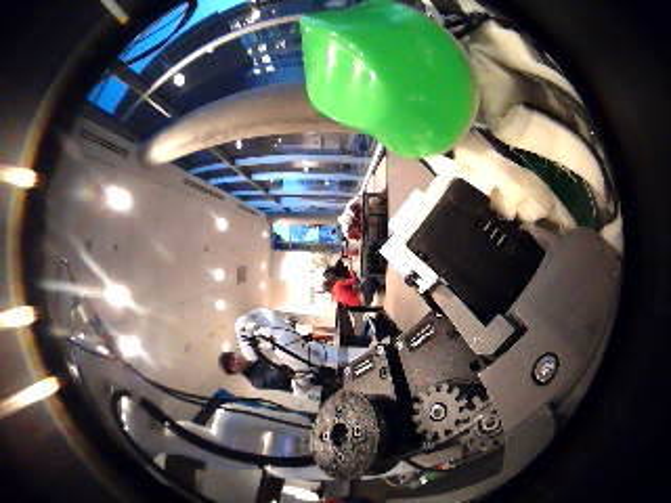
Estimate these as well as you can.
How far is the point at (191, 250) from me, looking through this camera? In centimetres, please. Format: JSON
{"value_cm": 284.8}
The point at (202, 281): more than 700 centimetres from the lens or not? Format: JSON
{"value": false}
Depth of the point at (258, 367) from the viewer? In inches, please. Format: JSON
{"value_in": 39.4}
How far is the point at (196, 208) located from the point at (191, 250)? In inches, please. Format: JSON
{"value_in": 38.7}
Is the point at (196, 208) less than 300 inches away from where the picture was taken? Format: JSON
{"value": true}
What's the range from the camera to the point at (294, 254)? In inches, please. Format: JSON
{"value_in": 251.3}
